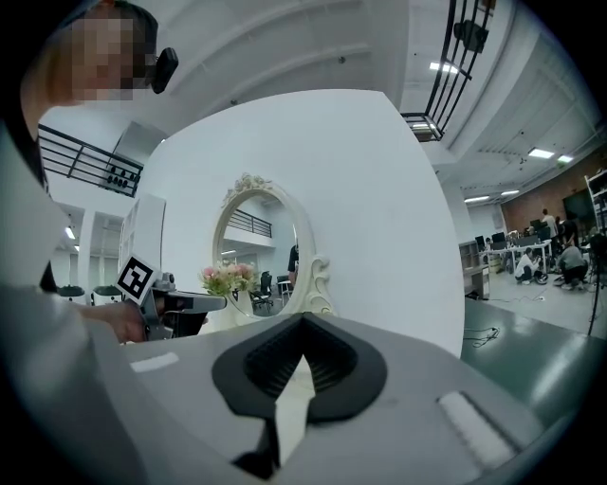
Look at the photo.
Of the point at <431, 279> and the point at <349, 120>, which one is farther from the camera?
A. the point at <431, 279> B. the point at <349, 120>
B.
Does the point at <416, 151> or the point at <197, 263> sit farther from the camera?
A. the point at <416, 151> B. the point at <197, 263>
B.
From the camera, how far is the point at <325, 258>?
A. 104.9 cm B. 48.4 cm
B.
